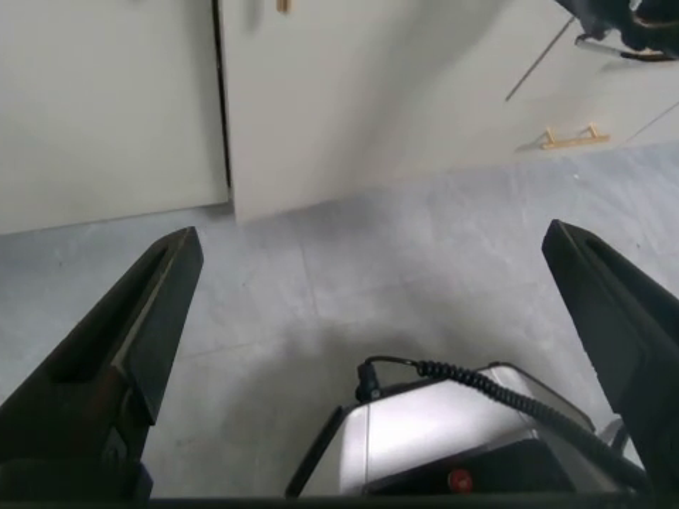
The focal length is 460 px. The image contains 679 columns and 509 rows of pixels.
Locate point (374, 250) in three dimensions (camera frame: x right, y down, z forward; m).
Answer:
(0.066, -0.007, 0.860)

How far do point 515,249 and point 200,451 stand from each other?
2.235 ft

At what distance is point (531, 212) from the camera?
952mm

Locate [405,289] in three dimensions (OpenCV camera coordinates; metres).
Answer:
(0.122, 0.063, 0.852)

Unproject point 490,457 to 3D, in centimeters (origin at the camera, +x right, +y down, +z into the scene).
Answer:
(18.4, 24.7, 55.8)

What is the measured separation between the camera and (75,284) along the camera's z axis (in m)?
0.739

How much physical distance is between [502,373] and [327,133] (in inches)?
15.34

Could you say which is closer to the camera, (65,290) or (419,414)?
(419,414)

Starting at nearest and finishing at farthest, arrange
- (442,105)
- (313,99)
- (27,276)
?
(313,99), (442,105), (27,276)

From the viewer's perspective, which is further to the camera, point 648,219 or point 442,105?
point 648,219

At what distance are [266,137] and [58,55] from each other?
9.62 inches

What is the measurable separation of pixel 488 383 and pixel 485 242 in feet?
1.289

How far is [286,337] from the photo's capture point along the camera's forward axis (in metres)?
0.782

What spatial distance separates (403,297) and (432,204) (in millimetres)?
199

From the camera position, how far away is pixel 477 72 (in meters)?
0.567

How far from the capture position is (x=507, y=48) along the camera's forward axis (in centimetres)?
53.5

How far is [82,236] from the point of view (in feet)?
2.491

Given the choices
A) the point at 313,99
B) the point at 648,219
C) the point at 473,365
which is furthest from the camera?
the point at 648,219

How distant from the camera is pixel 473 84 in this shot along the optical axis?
1.930 ft

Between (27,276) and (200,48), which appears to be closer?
(200,48)

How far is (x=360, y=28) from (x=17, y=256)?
2.093ft

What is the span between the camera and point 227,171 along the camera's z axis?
2.127 feet

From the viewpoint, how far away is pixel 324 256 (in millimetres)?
838
